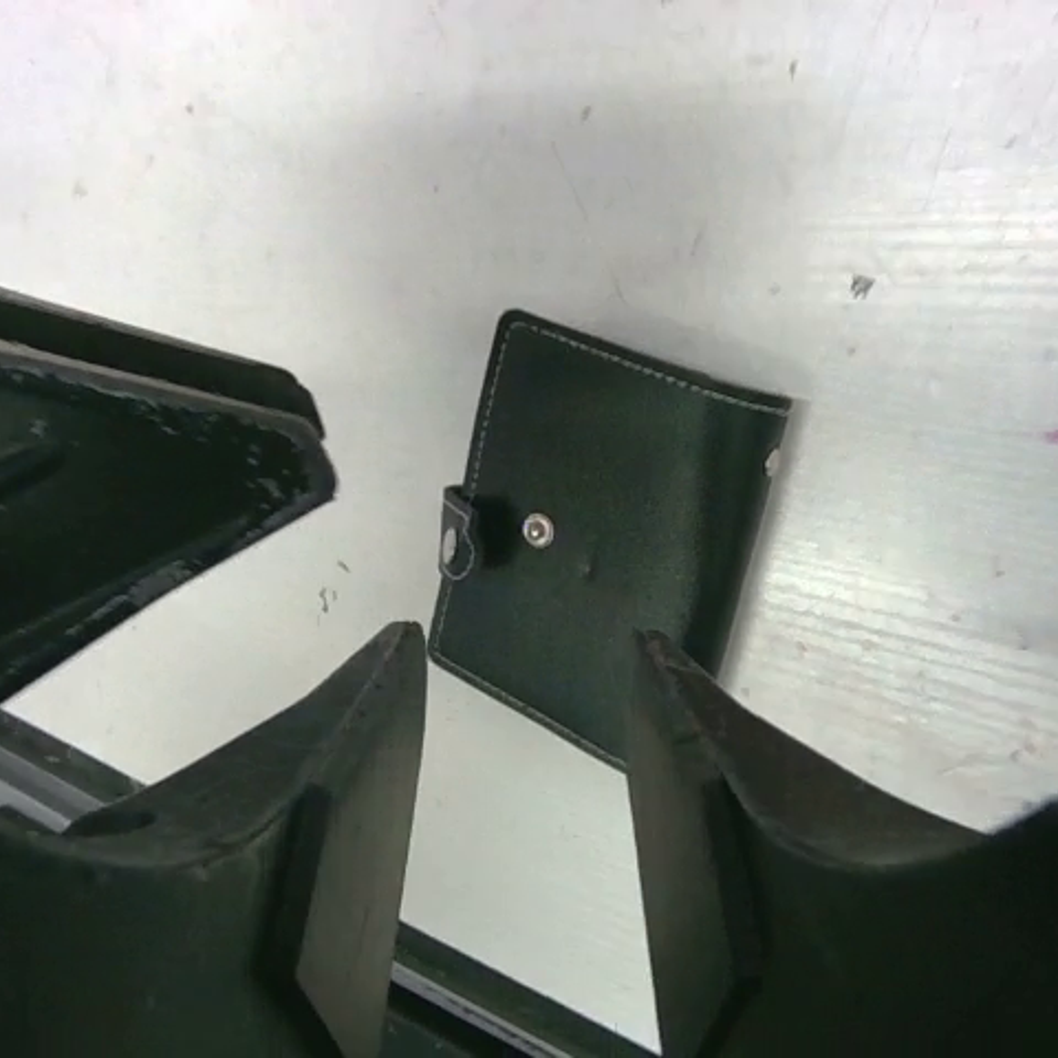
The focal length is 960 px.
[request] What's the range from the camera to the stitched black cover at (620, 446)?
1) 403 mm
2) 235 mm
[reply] 2
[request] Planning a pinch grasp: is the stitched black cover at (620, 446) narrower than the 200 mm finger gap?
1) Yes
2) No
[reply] 1
